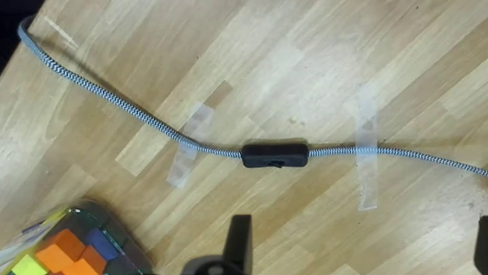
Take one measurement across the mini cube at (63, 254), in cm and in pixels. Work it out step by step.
Physical size ≈ 2.8 cm
Edge pixels: (49, 240), (73, 264)
Size in the image = √((73 - 49)² + (264 - 240)²) = 34 px
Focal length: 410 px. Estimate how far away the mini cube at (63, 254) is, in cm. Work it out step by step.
Distance from the camera = focal length · physical size / size in the image = 410 · 2.8 / 34 = 33.8 cm
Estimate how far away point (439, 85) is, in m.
0.337
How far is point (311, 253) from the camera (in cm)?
43.1
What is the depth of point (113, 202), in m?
0.416
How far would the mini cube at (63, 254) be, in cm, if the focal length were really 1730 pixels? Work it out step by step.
Distance from the camera = focal length · physical size / size in the image = 1730 · 2.8 / 34 = 142.5 cm
